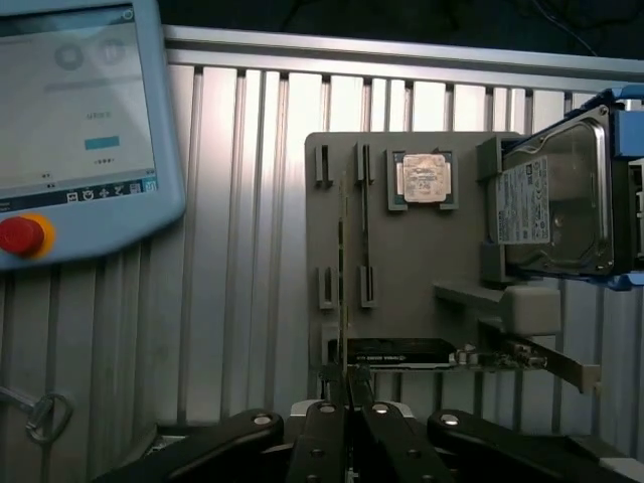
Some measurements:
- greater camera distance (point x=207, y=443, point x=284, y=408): point x=284, y=408
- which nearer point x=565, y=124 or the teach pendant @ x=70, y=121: point x=565, y=124
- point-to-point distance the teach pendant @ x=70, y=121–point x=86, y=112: 1.5 cm
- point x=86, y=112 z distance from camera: 33.0 cm
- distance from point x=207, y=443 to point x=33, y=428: 36.7 cm
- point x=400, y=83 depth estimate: 37.7 cm
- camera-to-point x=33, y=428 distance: 34.9 cm
